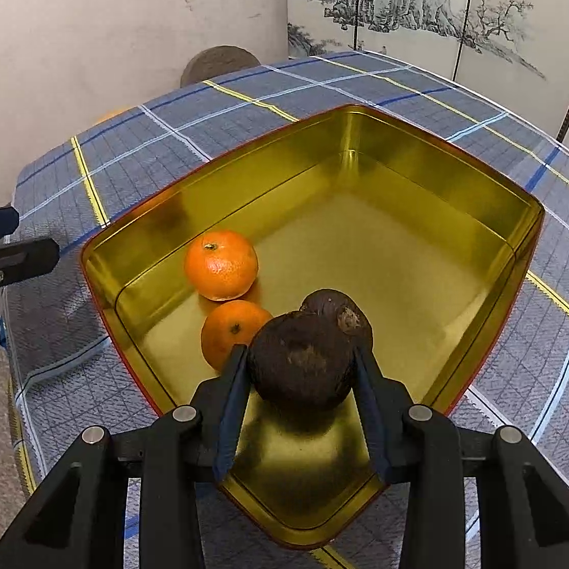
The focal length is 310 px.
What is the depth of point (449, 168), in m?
0.207
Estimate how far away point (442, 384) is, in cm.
14.4
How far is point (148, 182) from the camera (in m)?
0.249
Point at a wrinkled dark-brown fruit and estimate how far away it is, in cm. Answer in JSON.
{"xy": [300, 358], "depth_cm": 10.3}
